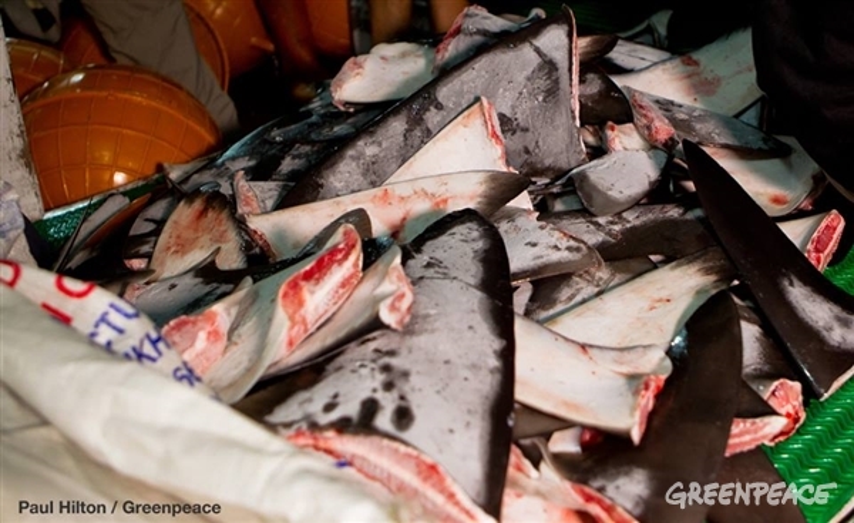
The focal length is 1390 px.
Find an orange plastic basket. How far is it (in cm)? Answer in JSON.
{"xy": [111, 130], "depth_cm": 290.4}
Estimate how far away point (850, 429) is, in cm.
206.7
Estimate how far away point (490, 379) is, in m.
1.783
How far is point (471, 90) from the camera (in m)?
2.323
